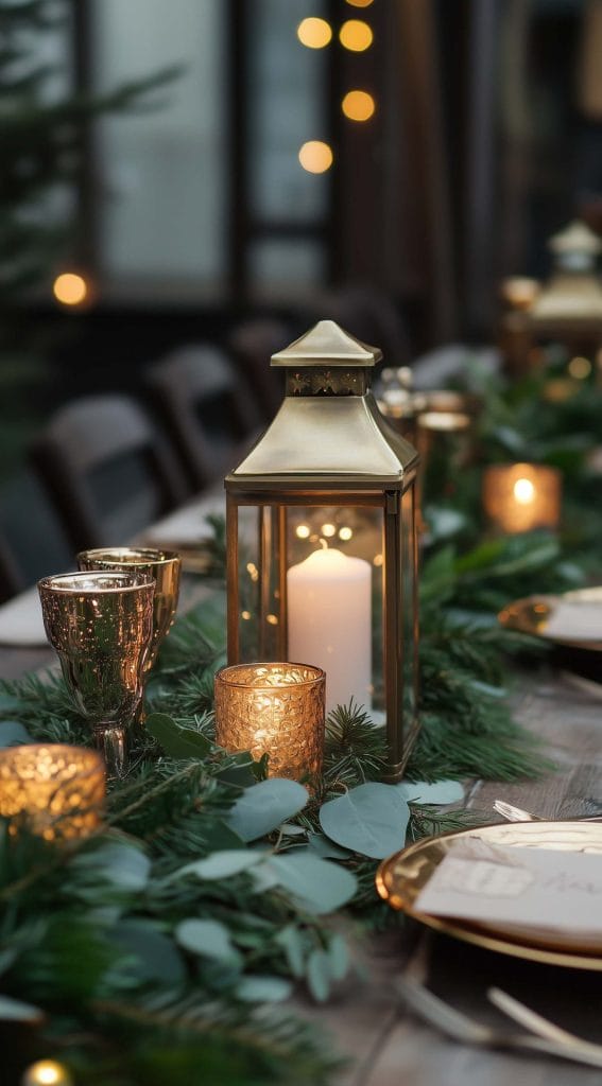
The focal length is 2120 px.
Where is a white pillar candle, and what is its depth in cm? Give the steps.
Pixel: (332, 624)
Edge pixels: (322, 549), (345, 704)
Apparent span = √((345 - 322)² + (704 - 549)²) = 157 px
Physical span ≈ 11.5 cm
Distance from the camera = focal length · physical span / apparent span = 2120 · 11.5 / 157 = 155.3 cm
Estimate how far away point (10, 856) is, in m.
1.18
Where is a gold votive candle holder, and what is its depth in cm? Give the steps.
Pixel: (273, 715)
Edge pixels: (221, 668), (321, 759)
Apparent span = √((321 - 221)² + (759 - 668)²) = 135 px
Physical span ≈ 8.8 cm
Distance from the camera = focal length · physical span / apparent span = 2120 · 8.8 / 135 = 138.2 cm
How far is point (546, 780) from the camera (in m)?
1.52
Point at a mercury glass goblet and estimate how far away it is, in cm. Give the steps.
Pixel: (101, 649)
Edge pixels: (90, 572), (119, 775)
Apparent span = √((119 - 90)² + (775 - 572)²) = 205 px
Physical span ≈ 13.3 cm
Distance from the camera = focal length · physical span / apparent span = 2120 · 13.3 / 205 = 137.5 cm
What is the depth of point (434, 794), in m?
1.44
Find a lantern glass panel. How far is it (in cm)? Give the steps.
Pixel: (409, 603)
Edge pixels: (409, 725), (411, 487)
Apparent span = √((411 - 409)² + (725 - 487)²) = 238 px
Physical span ≈ 18.2 cm
Distance from the camera = focal length · physical span / apparent span = 2120 · 18.2 / 238 = 162.1 cm
